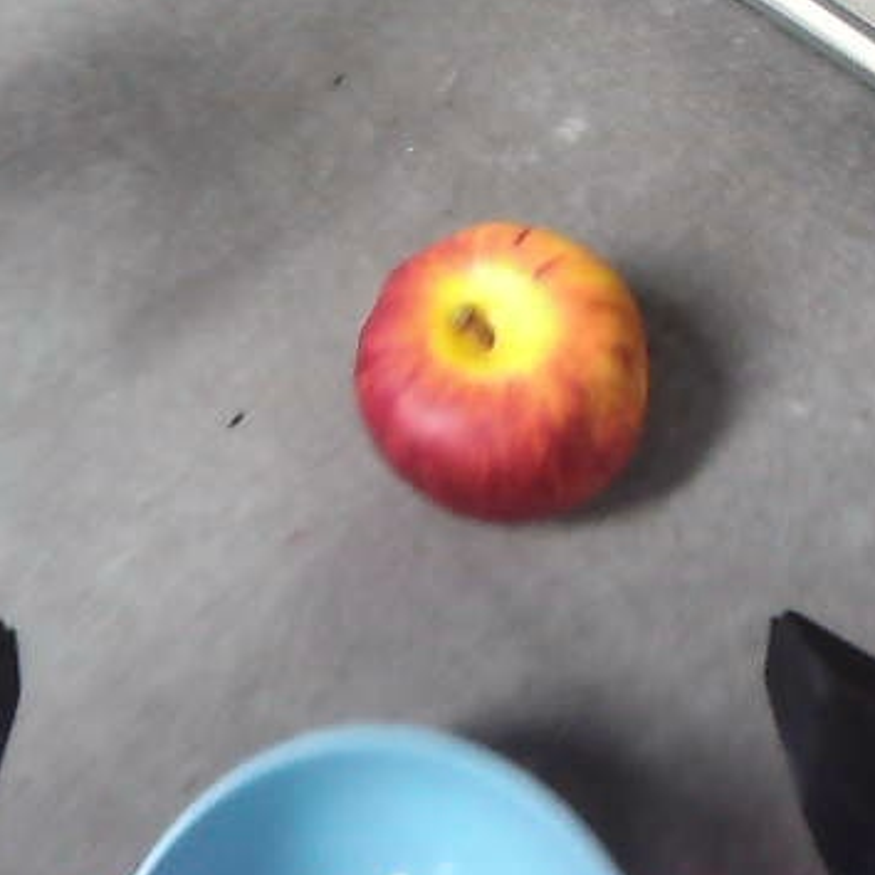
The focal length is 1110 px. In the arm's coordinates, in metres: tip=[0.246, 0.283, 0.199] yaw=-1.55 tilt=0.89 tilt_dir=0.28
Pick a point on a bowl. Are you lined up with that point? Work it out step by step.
Bowl: pixel (379, 856)
Spot straight below the gripper: (604, 823)
Error right in the picture: about -0.051 m
Error up in the picture: about -0.008 m
Picture right, in the arm's axes = (cos(yaw), sin(yaw)) = (cos(-1.55), sin(-1.55)) = (0.021, -1.000)
Picture up, in the arm's axes = (-sin(yaw), cos(yaw)) = (1.000, 0.021)
Move = error right * picture right + error up * picture up = -0.051 * (0.021, -1.000) + (-0.008) * (1.000, 0.021) = (-0.009, 0.051) m
Goal = tip + move = (0.246, 0.283) + (-0.009, 0.051) = (0.237, 0.334) m
Length of the move = sqrt((-0.009)^2 + 0.051^2) = 0.052 m
Lined up (within 0.02 m)? 0.052 >= 0.02, so no
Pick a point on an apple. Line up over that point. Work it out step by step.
Apple: pixel (505, 369)
Spot straight below the gripper: (604, 823)
Error right in the picture: about -0.007 m
Error up in the picture: about 0.090 m
Picture right, in the arm's axes = (cos(yaw), sin(yaw)) = (cos(-1.55), sin(-1.55)) = (0.021, -1.000)
Picture up, in the arm's axes = (-sin(yaw), cos(yaw)) = (1.000, 0.021)
Move = error right * picture right + error up * picture up = -0.007 * (0.021, -1.000) + 0.090 * (1.000, 0.021) = (0.090, 0.009) m
Goal = tip + move = (0.246, 0.283) + (0.090, 0.009) = (0.336, 0.292) m
Length of the move = sqrt(0.090^2 + 0.009^2) = 0.090 m
Lined up before the move (within 0.02 m)? 0.090 >= 0.02, so no
